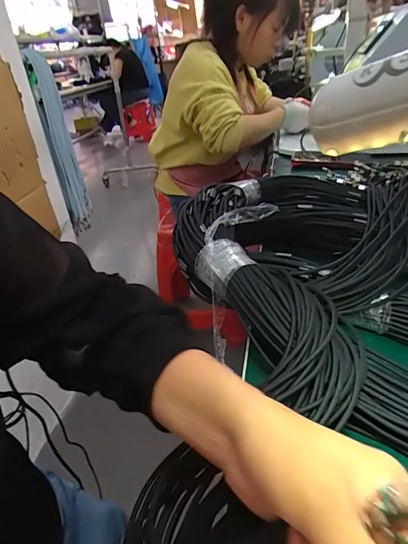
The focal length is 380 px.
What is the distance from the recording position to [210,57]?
3.313ft

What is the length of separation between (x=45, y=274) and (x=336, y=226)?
0.338 m

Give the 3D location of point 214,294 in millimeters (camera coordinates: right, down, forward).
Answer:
(11, 24, 408)

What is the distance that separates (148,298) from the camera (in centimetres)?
33.1

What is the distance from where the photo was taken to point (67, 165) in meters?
1.713

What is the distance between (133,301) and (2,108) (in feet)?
3.008

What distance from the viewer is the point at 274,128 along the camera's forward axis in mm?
991

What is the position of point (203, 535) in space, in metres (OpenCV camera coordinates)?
(-0.001, 0.180, 0.260)

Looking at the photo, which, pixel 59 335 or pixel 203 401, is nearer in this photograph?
pixel 203 401

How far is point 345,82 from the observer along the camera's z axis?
108mm

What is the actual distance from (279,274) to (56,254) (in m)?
0.203

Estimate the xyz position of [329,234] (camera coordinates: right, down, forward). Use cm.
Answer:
(15.7, -4.8, 47.9)

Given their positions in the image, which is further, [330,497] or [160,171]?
[160,171]

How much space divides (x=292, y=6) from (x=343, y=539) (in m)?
1.199

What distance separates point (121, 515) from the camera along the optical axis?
1.458 ft

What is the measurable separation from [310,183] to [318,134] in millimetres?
466

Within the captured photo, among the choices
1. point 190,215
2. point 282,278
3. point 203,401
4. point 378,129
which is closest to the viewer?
point 378,129

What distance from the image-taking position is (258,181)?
21.76 inches

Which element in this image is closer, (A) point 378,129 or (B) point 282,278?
(A) point 378,129

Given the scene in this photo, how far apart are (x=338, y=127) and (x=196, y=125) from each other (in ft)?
3.205

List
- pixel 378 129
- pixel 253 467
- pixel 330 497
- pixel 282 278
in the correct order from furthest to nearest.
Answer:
1. pixel 282 278
2. pixel 253 467
3. pixel 330 497
4. pixel 378 129

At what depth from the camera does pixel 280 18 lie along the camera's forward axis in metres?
1.053

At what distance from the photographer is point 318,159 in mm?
865
